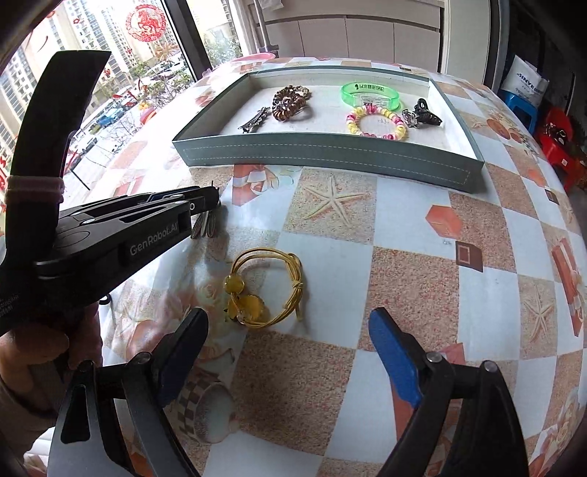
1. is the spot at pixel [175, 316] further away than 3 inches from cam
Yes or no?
yes
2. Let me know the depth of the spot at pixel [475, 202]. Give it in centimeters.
13.9 centimeters
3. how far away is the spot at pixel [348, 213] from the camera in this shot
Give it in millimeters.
154 millimeters
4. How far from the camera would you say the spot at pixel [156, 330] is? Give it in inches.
5.3 inches
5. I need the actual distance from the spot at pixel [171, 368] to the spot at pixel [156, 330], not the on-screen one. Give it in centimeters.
8.4 centimeters
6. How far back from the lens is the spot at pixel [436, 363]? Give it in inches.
2.5 inches
